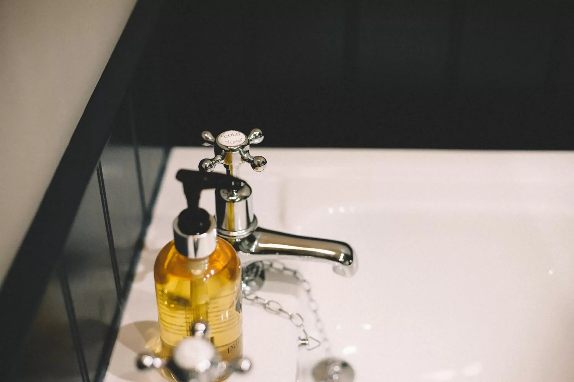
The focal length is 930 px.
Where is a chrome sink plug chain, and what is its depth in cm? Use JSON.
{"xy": [289, 315], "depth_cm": 79.5}
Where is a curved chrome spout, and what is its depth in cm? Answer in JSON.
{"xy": [295, 250], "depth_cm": 78.4}
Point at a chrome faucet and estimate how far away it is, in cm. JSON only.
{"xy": [247, 222], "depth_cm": 78.4}
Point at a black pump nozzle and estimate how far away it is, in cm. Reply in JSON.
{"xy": [192, 195], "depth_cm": 65.3}
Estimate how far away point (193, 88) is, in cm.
96.8
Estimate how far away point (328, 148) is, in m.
1.002
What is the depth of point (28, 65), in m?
0.638
